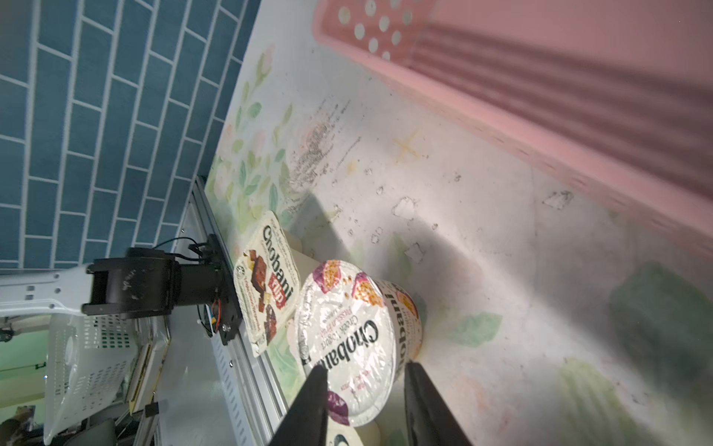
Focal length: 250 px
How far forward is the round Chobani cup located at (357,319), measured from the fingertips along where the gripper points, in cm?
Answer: 5 centimeters
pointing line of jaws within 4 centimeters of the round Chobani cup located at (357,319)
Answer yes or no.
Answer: Yes
